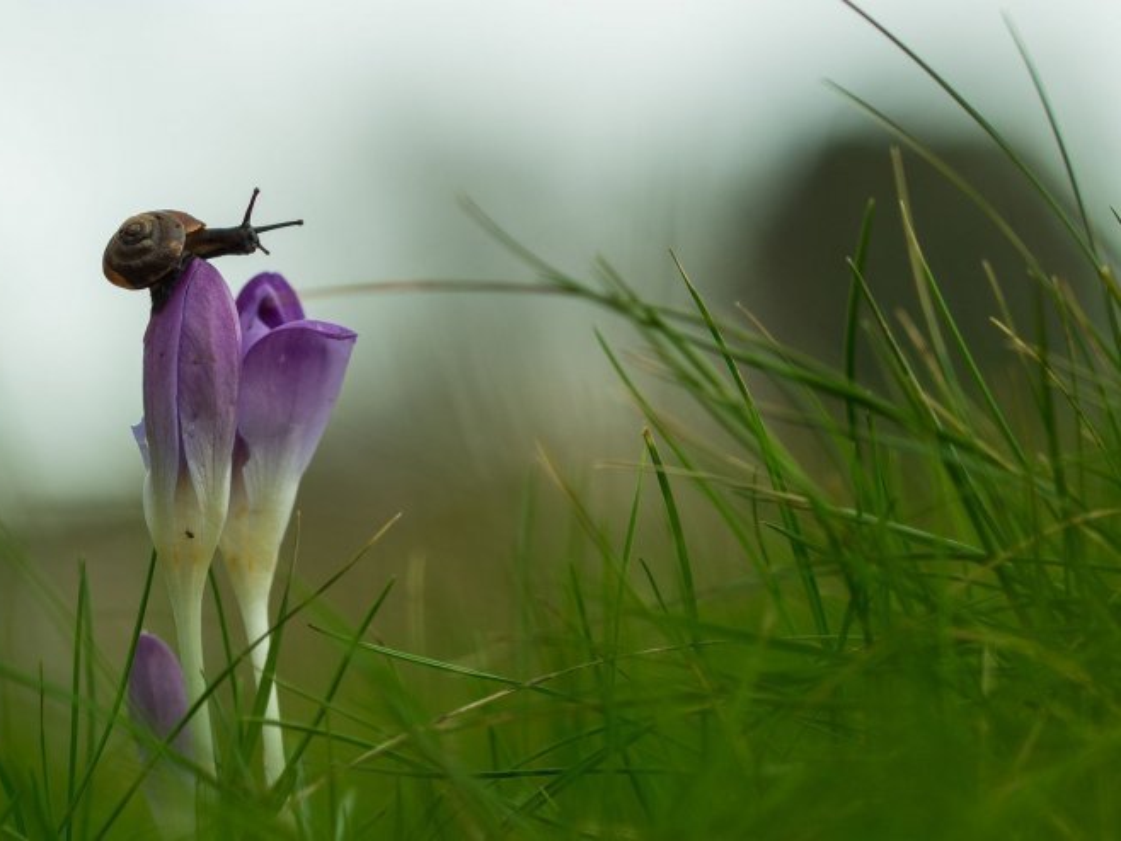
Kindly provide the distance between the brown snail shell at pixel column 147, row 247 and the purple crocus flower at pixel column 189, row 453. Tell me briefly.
Around 29 millimeters.
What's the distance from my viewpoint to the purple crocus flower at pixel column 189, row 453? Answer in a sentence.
It's about 331 millimeters away.
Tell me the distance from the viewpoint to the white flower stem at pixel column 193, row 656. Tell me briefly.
Estimated at 325 millimeters.
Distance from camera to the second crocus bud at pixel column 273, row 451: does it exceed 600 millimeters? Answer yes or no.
no
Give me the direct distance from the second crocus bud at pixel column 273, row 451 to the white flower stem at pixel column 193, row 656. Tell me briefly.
34 millimeters
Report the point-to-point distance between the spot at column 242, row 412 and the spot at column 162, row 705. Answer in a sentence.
The distance is about 43 millimeters.
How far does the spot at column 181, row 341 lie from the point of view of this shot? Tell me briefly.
324 millimeters from the camera.
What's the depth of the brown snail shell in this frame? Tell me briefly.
325 millimeters or so.
